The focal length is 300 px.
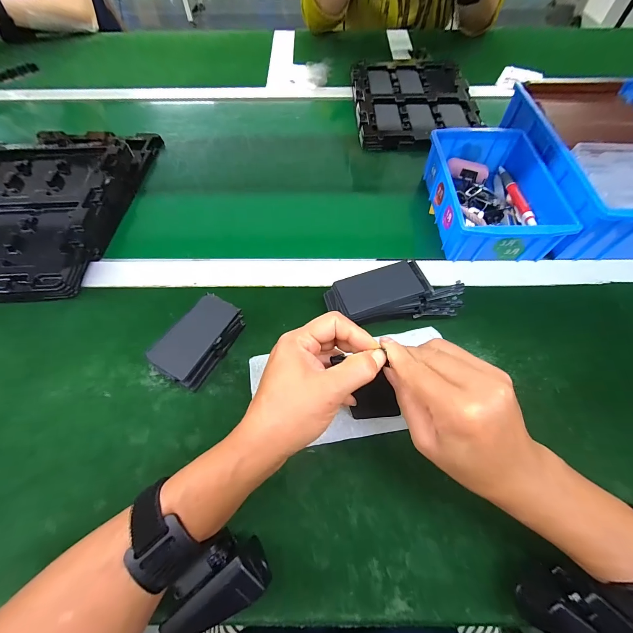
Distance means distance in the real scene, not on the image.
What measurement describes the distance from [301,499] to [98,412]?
0.692 feet

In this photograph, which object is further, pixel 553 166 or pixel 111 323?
pixel 553 166

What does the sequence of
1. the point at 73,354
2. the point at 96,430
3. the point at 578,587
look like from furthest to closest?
the point at 73,354
the point at 96,430
the point at 578,587

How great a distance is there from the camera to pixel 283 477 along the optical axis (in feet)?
0.86

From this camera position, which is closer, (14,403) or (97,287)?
(14,403)

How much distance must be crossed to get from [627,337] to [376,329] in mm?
280

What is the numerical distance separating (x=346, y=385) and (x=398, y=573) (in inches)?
6.39

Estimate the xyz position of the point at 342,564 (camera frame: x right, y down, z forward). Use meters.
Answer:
(0.020, 0.193, 0.232)

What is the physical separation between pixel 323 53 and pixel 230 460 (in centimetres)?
81.9

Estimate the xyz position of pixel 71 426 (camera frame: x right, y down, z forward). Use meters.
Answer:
(-0.230, 0.103, 0.281)

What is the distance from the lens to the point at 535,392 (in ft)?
1.00

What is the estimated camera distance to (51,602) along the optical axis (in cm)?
17.5

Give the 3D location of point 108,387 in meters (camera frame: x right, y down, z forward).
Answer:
(-0.210, 0.072, 0.303)

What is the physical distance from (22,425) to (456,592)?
400 mm

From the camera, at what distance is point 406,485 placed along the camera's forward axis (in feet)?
0.85

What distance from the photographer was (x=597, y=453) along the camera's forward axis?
0.901 feet

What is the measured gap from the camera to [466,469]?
0.620 feet

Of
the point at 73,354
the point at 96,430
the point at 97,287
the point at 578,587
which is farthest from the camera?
the point at 97,287

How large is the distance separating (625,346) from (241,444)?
0.42 metres

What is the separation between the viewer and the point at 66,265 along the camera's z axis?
1.123 feet

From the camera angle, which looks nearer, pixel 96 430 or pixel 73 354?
pixel 96 430

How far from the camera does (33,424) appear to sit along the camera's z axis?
28.1 cm

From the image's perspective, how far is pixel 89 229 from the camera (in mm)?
375
